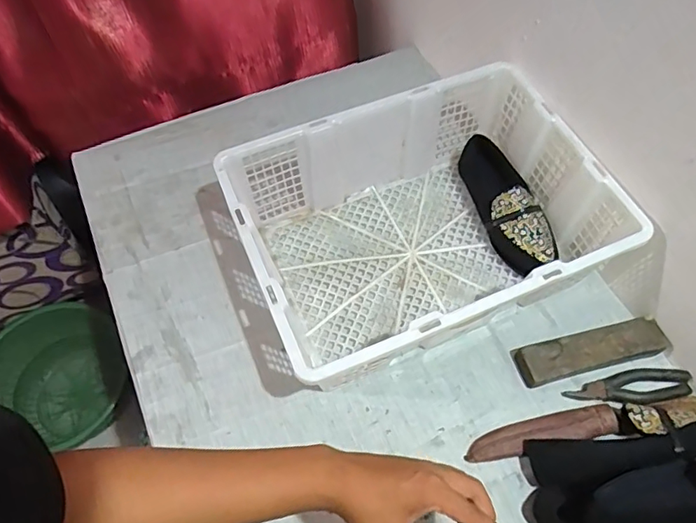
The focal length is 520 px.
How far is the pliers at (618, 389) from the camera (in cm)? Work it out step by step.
Edges: (561, 393), (691, 392)
Actual size across the line of sight ≈ 17.5 cm
Size in pixels = √((691 - 561)² + (393 - 392)²) = 130 px
Depth = focal length × actual size / size in pixels = 520 × 17.5 / 130 = 70.0 cm
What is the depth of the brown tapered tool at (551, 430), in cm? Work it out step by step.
Edges: (468, 450), (617, 416)
Actual size across the line of sight ≈ 19.8 cm
Size in pixels = √((617 - 468)² + (450 - 416)²) = 153 px
Depth = focal length × actual size / size in pixels = 520 × 19.8 / 153 = 67.3 cm
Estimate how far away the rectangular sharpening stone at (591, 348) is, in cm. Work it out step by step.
Edges: (517, 370), (662, 331)
Actual size across the line of sight ≈ 20.5 cm
Size in pixels = √((662 - 517)² + (370 - 331)²) = 150 px
Depth = focal length × actual size / size in pixels = 520 × 20.5 / 150 = 71.1 cm
